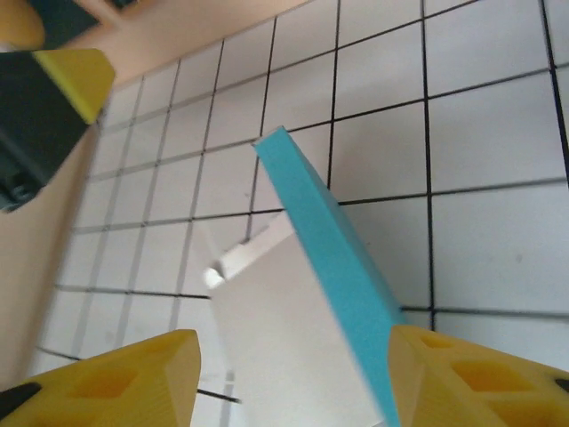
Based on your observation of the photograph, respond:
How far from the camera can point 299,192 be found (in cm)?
22.5

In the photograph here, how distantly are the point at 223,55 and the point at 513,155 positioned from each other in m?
0.432

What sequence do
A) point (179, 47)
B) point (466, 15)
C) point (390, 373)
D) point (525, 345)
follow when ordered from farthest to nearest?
point (179, 47), point (466, 15), point (525, 345), point (390, 373)

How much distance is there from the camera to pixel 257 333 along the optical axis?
1.191 ft

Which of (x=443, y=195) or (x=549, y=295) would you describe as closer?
(x=549, y=295)

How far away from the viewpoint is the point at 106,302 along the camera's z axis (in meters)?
0.515

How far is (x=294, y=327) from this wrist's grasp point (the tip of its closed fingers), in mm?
260

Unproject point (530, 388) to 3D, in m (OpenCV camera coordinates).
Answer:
(0.043, 0.030, 0.060)

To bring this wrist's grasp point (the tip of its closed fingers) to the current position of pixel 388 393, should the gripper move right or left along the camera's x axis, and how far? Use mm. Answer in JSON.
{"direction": "right", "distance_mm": 44}

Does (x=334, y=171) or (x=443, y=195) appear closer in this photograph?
(x=443, y=195)

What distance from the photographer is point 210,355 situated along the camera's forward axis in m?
0.386

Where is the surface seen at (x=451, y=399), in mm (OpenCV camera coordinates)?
(28, 31, 59)

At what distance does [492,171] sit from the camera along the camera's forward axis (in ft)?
0.950

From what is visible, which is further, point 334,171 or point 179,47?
point 179,47

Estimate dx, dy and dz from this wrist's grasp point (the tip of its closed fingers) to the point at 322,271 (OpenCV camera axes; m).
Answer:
(0.019, -0.004, 0.105)

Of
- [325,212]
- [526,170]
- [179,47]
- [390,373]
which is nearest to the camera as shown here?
[390,373]

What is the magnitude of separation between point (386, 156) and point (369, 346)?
222mm

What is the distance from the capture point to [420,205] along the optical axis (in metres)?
0.314

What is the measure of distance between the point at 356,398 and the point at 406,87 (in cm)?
29.8

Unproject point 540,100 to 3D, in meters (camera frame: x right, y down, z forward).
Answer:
(0.212, -0.096, 0.286)

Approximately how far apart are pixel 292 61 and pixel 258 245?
0.803 ft

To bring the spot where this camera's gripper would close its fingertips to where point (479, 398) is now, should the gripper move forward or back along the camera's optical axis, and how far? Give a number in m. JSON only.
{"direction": "back", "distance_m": 0.035}

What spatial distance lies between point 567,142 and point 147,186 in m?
0.515

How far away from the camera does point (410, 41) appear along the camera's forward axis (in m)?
0.370

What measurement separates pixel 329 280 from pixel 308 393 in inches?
6.79

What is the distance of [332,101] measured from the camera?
0.402m

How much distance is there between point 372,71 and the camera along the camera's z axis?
0.385 meters
